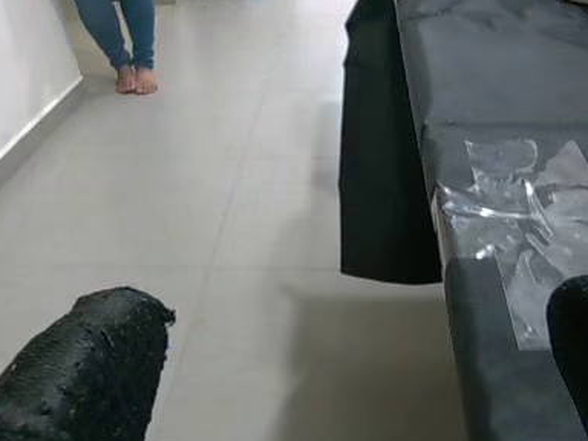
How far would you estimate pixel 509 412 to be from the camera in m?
0.163

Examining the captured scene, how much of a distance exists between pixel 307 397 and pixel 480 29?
66.3 cm

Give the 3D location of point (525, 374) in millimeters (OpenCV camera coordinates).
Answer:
(67, 44, 172)

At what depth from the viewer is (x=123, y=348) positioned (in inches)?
3.22

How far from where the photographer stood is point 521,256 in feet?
0.720

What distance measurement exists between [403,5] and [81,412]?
503mm

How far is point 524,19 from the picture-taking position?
17.89 inches

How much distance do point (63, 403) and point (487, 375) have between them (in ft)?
0.458

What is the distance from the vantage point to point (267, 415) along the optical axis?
3.016ft

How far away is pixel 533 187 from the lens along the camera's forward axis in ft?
0.848

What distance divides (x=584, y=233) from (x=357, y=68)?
61.7cm

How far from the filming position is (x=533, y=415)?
16.0 cm

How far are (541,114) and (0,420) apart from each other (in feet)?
1.019

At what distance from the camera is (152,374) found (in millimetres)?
94

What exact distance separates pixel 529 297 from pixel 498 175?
0.084 metres

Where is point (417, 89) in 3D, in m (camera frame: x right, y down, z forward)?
(0.073, -0.078, 0.368)

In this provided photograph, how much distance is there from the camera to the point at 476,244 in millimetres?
228

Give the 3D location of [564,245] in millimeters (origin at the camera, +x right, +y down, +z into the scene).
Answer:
(99, 9, 222)
